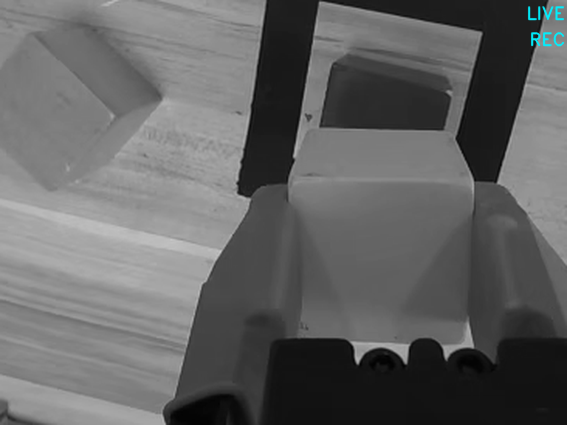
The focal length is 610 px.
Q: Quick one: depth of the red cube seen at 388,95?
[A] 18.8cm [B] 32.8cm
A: A
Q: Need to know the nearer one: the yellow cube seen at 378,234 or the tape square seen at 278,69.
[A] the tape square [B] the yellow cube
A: B
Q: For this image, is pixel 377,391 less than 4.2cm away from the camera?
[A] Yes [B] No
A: B
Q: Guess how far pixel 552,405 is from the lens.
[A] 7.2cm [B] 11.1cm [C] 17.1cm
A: A
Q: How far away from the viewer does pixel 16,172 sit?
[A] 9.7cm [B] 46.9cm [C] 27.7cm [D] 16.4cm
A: C
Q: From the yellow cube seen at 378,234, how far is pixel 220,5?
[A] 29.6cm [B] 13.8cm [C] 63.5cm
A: B
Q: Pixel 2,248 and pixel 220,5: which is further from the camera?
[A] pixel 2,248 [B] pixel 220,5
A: A
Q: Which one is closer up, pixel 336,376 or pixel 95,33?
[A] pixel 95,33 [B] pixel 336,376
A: B
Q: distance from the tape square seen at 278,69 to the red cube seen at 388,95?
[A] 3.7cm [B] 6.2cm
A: B
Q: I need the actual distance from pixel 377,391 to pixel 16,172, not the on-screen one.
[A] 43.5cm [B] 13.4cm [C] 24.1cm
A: C
